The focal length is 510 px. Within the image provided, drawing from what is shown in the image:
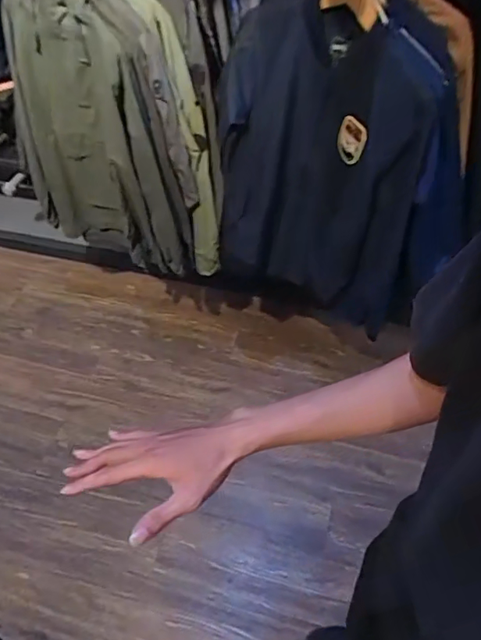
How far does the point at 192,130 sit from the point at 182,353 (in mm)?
837

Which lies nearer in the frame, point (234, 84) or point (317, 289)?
point (234, 84)

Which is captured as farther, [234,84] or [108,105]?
[108,105]

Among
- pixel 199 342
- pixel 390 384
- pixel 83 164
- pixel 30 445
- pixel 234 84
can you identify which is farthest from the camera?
pixel 199 342

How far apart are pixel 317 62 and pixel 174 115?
34.4cm

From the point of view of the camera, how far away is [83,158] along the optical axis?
1.375m

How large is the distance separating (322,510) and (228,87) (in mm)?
1163

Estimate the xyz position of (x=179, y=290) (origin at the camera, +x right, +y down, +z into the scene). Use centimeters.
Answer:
(-23.7, -11.3, 197.3)

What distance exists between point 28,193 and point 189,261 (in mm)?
1057

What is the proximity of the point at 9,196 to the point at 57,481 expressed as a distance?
4.247 feet

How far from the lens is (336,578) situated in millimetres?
1369

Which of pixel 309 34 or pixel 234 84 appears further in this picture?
pixel 234 84

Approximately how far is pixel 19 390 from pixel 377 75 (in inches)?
57.88

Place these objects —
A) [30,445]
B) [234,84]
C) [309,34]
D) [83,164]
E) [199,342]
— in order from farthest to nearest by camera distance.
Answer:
[199,342], [30,445], [83,164], [234,84], [309,34]

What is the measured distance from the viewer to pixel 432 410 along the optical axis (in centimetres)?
50.0

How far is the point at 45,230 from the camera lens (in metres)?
2.122

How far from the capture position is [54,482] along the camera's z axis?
5.043ft

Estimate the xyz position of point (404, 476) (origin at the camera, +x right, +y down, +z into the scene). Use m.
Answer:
(0.486, 0.463, 1.491)

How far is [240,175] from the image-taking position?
1.198 m

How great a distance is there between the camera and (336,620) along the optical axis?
1317 mm

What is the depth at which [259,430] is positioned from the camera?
1.681 feet

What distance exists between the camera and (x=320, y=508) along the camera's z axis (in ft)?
4.887

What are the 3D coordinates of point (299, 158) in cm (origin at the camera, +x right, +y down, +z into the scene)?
(12.8, -35.0, 110.1)
